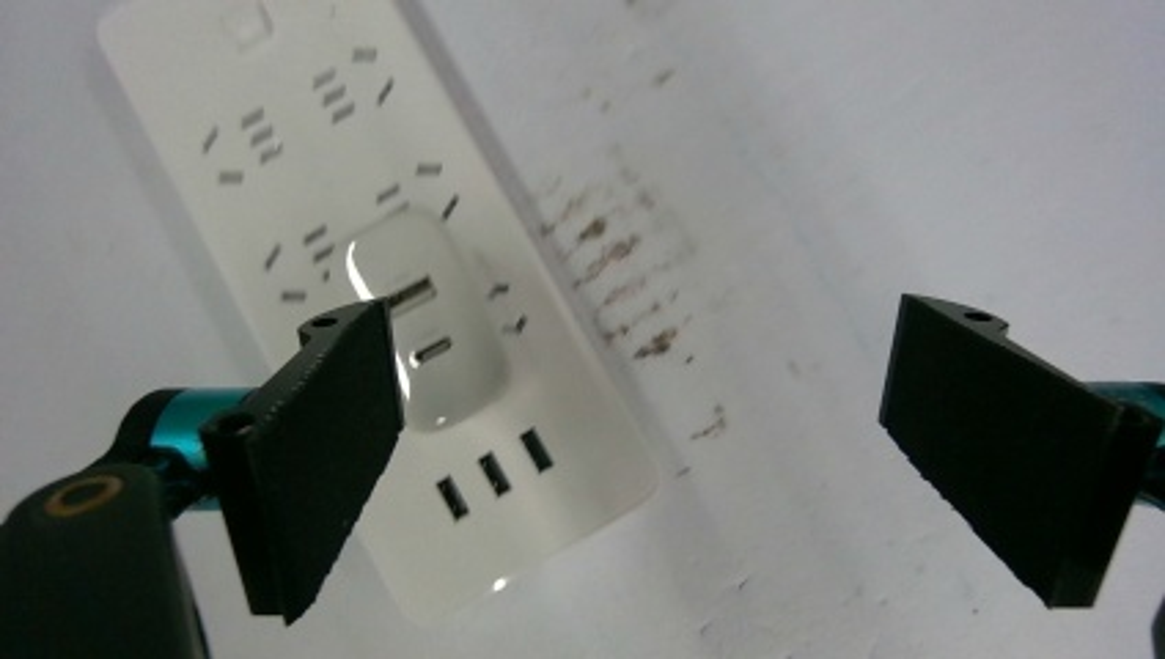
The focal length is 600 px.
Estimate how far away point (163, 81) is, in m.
0.182
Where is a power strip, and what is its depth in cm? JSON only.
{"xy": [314, 141], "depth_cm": 18.1}
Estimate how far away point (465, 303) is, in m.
0.177
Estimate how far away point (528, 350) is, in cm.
17.6
